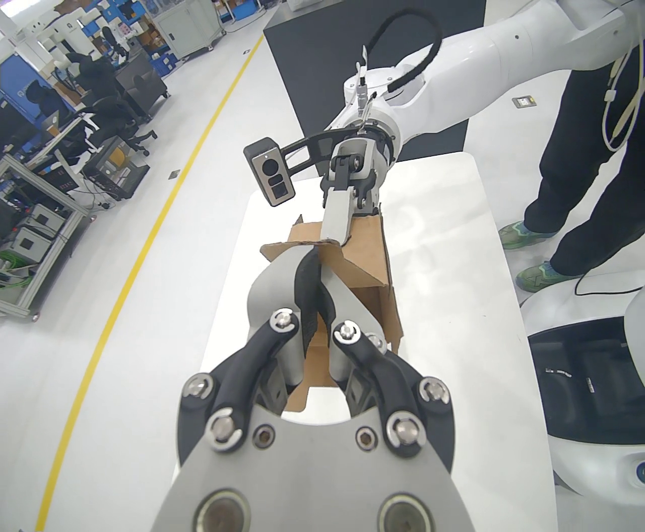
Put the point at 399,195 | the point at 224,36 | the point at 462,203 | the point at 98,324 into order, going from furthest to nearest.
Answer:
the point at 224,36
the point at 98,324
the point at 399,195
the point at 462,203

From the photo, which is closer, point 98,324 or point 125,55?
point 98,324

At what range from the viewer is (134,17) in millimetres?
5015

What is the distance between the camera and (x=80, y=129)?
2.702 meters

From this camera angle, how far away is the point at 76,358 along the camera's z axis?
5.197 feet

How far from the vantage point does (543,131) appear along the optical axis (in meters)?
1.286

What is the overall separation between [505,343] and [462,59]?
0.394 m

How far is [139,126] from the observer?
3392 millimetres

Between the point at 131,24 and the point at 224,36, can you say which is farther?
the point at 131,24

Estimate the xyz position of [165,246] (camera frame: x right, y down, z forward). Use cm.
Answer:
(-115.0, -17.4, 182.9)

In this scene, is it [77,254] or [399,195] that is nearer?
[399,195]

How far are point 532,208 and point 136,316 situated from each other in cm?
224.7

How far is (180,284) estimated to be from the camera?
5.205ft

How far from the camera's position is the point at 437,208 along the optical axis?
1.655 feet

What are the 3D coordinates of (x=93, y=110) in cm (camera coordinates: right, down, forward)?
(-254.3, -182.6, 255.4)

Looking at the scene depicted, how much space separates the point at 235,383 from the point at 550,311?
0.912 m

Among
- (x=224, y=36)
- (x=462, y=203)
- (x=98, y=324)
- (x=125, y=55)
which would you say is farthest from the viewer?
(x=224, y=36)

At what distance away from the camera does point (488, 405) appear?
333 mm

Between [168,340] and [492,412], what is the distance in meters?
1.575

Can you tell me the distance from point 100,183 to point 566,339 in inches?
132.60

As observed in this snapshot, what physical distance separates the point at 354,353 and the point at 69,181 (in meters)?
3.349

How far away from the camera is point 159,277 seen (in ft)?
5.517

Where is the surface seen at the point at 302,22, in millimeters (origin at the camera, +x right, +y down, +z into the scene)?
(-41, -840, 772)
